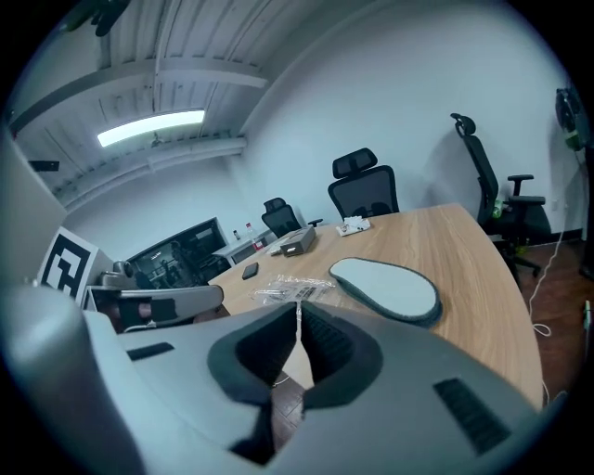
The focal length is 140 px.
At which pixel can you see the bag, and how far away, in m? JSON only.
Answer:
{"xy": [295, 289], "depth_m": 0.402}

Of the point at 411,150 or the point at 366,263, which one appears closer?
the point at 366,263

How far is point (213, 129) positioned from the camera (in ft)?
7.06

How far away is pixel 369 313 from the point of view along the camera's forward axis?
22.3 centimetres

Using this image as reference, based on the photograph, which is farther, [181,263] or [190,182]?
[190,182]

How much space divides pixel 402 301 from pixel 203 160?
3.47 meters

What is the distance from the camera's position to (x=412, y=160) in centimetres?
96.6

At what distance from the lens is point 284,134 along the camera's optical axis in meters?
1.72

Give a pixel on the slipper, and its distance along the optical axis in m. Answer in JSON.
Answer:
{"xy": [384, 286], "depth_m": 0.235}

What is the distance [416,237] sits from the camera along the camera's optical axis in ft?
1.23

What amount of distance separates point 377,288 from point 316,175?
170.5 centimetres

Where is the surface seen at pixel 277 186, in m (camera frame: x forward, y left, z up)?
(2.228, 0.294, 0.786)

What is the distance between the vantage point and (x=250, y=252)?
2.31 m

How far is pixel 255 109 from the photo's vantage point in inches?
67.34

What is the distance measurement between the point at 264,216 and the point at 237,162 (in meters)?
1.67

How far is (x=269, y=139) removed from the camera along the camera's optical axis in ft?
6.31

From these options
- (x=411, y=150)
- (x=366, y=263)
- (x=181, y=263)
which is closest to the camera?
(x=366, y=263)

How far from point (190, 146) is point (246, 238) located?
5.992 feet

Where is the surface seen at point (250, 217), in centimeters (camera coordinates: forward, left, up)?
(302.7, 101.7, 38.3)
